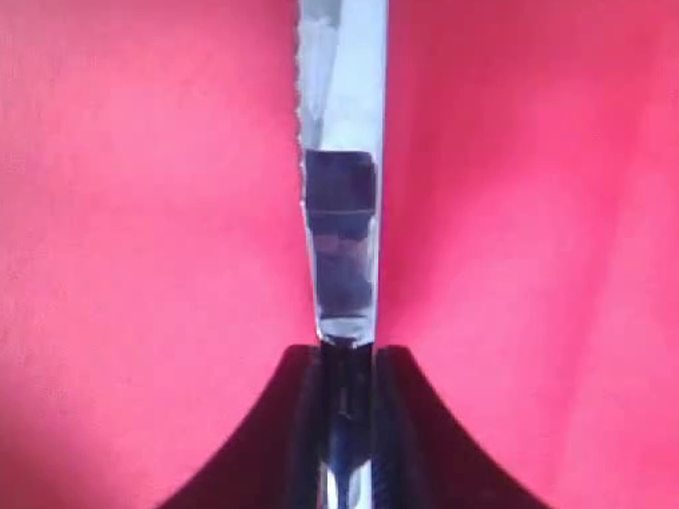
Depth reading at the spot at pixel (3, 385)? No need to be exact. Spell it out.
Fourteen centimetres
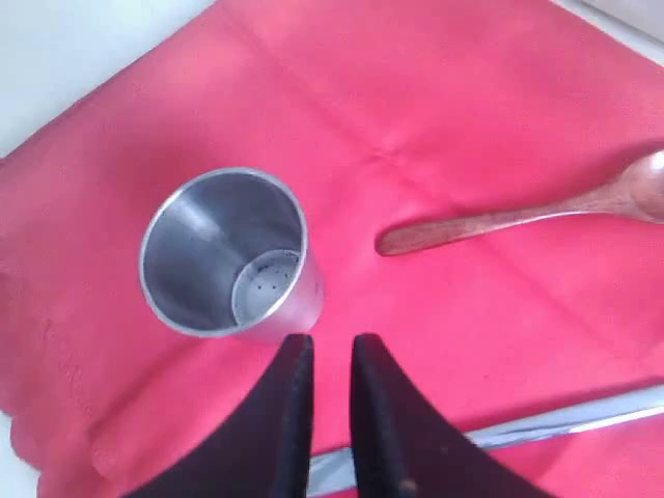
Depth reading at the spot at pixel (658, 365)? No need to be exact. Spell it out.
Twenty-three centimetres
